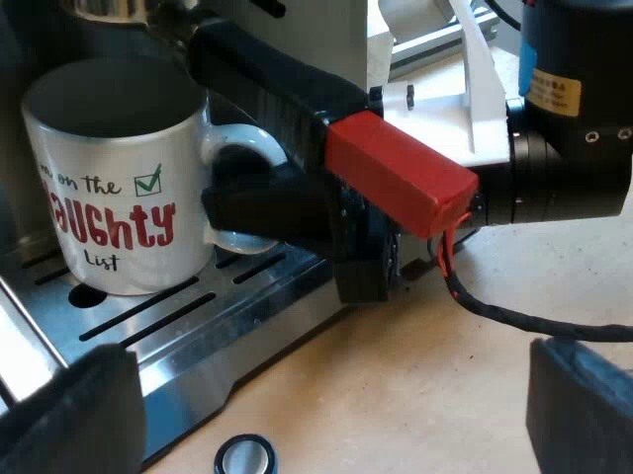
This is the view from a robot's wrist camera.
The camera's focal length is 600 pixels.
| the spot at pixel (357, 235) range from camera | 24 cm |
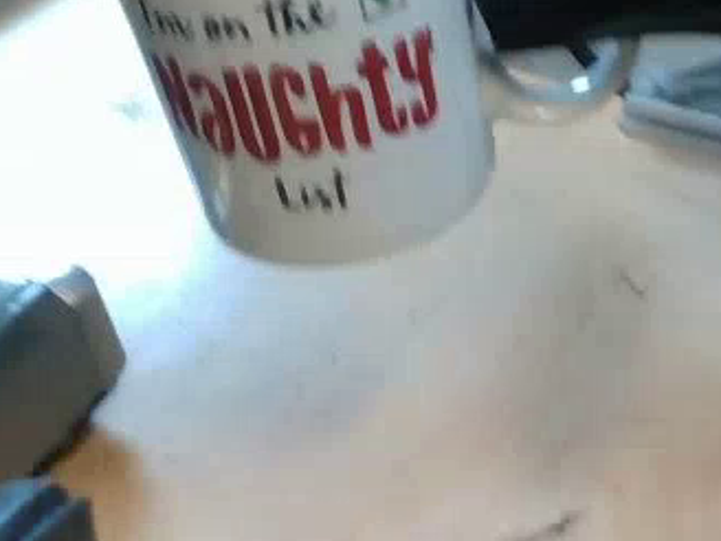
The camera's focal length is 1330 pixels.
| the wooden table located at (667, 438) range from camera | 48 cm |
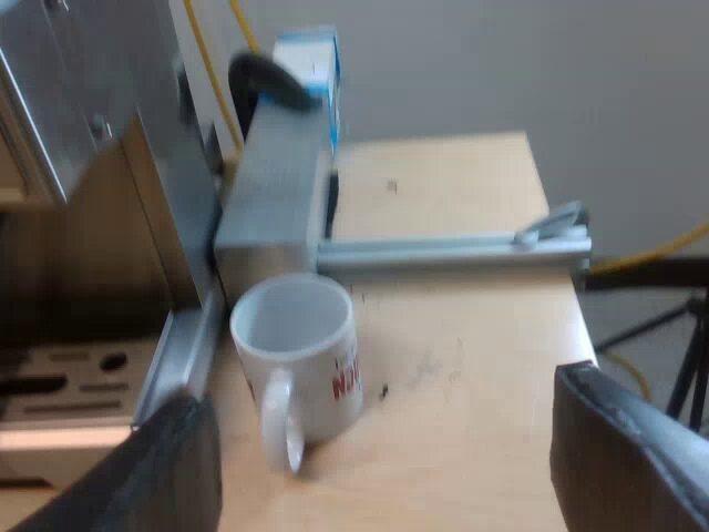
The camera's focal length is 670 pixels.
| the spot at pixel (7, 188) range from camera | 35 cm |
